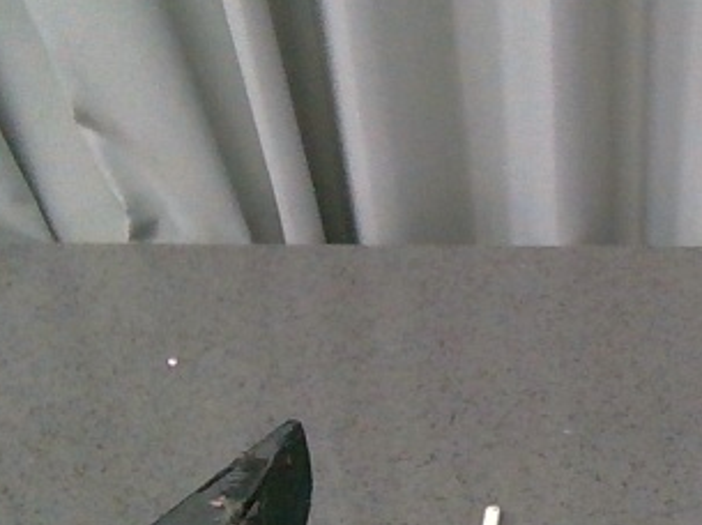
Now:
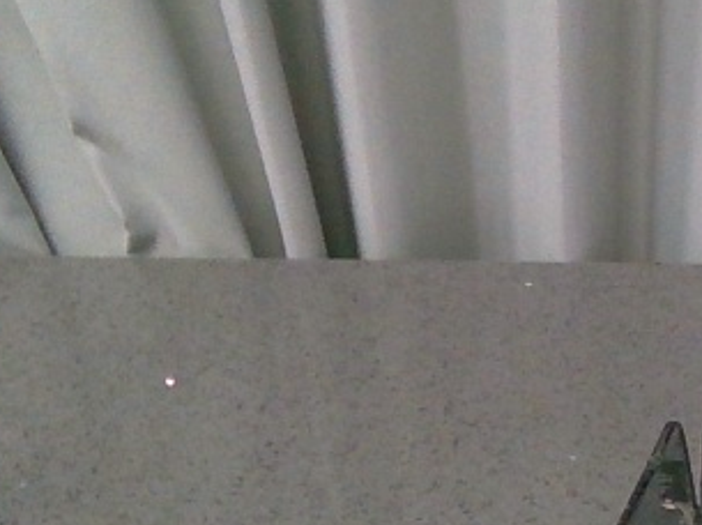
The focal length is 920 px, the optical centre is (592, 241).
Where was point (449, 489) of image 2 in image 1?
[447, 461]
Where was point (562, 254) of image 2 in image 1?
[556, 238]
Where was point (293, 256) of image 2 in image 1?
[292, 242]
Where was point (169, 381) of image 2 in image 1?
[171, 361]
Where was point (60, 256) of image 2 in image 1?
[63, 243]
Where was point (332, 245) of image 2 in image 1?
[330, 230]
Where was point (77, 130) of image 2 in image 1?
[78, 117]
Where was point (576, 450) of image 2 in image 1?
[570, 424]
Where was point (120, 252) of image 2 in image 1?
[122, 238]
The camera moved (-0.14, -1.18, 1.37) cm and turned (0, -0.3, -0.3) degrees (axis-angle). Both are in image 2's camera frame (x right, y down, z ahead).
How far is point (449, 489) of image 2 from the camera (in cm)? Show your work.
In image 1: (447, 461)
Lens distortion: small
Corrected for the turn = (447, 461) rotated by (0, 0.3, 0.3) degrees = (451, 460)
Parallax in y = 460 - 489 = -29 px
Pixels from centre = 460 - 241 = 219 px
Depth = (focal length · move down - pixels from centre · move ahead) / parallax = (920 · (-1.18) - 219 · 1.37) / (-29) = (-1085.6 - 300.03) / (-29) = -1385.63 / (-29) = 47.8 cm
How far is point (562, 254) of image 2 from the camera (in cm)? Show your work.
In image 1: (556, 238)
Lens distortion: small
Corrected for the turn = (556, 238) rotated by (0, 0.3, 0.3) degrees = (561, 238)
Parallax in y = 238 - 254 = -16 px
Pixels from centre = 238 - 241 = -3 px
Depth = (focal length · move down - pixels from centre · move ahead) / parallax = (920 · (-1.18) - (-3) · 1.37) / (-16) = (-1085.6 - (-4.11)) / (-16) = -1081.49 / (-16) = 67.6 cm
